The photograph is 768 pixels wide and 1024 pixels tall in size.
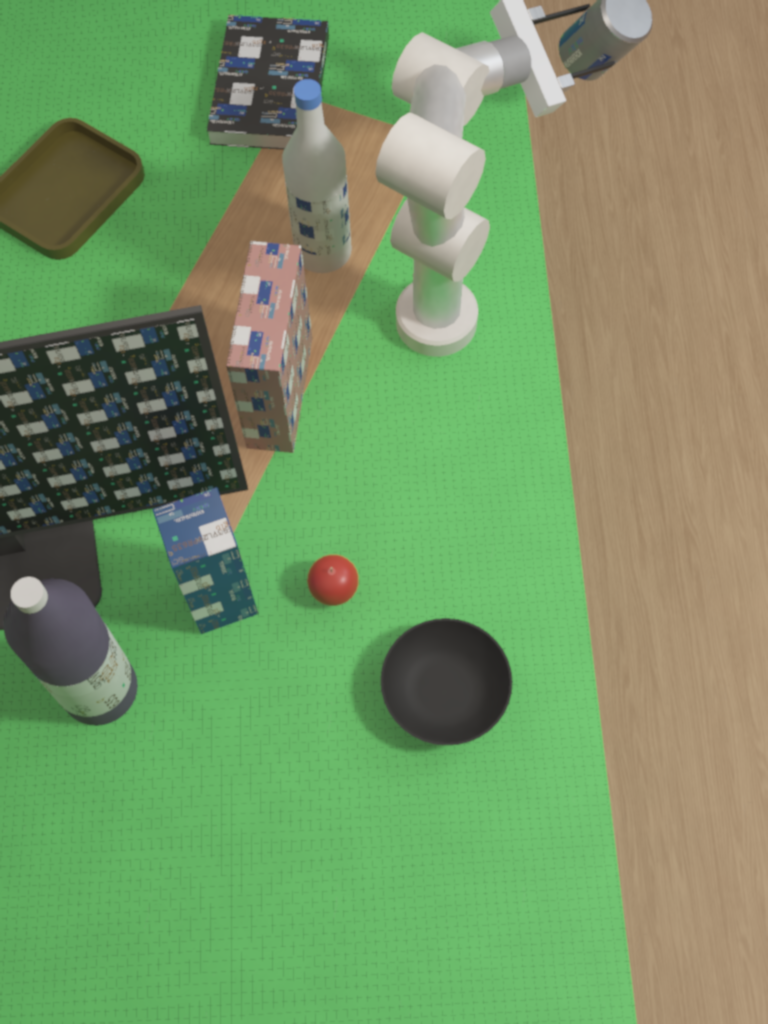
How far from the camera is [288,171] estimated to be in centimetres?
154.8

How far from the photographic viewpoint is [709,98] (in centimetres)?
285.1

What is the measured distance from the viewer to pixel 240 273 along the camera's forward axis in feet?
5.625

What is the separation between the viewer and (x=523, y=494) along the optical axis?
157.7 centimetres

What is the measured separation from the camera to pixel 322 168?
5.028 feet

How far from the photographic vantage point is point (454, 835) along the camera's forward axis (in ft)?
4.630

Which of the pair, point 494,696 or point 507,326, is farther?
point 507,326

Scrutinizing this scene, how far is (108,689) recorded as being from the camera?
138.7 centimetres

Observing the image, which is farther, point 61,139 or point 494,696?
point 61,139

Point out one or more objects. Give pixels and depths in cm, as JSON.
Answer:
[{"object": "can", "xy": [604, 35], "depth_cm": 158.5}]

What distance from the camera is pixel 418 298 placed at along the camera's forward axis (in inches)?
62.75

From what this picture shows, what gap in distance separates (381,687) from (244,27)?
39.21 inches

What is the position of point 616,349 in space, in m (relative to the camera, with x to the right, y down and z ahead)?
(0.464, -0.324, 2.593)

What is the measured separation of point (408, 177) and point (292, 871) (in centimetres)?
74.4

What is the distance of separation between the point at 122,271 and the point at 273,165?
0.259 meters

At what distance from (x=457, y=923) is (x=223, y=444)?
565mm

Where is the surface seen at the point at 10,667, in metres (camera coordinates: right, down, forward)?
(-0.431, 0.179, 1.497)

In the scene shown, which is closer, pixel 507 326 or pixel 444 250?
pixel 444 250
